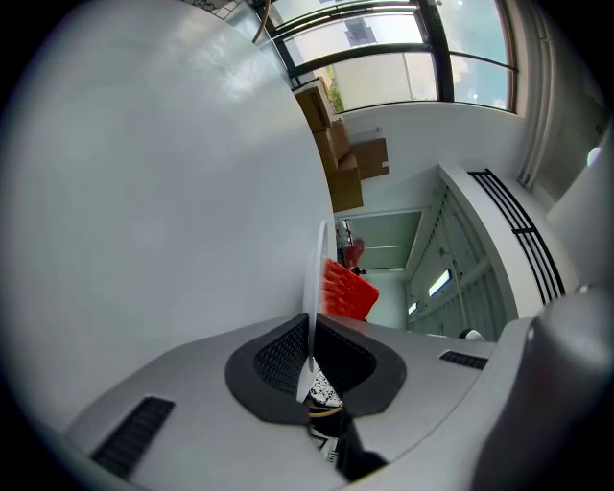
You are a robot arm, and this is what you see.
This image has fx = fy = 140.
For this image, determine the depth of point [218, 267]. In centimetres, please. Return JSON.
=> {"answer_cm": 8.5}
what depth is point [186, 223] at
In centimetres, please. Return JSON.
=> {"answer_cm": 6.8}
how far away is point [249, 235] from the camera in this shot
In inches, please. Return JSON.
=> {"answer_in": 4.5}
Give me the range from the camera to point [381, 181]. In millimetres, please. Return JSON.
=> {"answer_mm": 2579}
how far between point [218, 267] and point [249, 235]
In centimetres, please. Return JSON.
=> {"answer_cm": 3.8}
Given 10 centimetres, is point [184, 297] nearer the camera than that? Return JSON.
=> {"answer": true}
